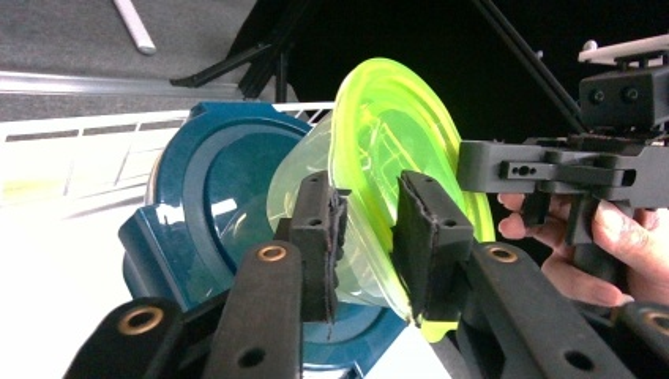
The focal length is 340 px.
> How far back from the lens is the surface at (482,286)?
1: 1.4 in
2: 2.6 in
2: 2.6 in
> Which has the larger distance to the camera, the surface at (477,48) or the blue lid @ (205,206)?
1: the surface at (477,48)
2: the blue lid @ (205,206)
1: the surface at (477,48)
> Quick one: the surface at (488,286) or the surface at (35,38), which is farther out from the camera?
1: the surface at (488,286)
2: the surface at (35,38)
2: the surface at (35,38)
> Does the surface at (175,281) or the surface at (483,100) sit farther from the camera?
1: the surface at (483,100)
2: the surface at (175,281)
1: the surface at (483,100)
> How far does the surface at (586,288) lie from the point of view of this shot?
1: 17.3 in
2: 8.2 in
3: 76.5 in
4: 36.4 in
2: 8.2 in
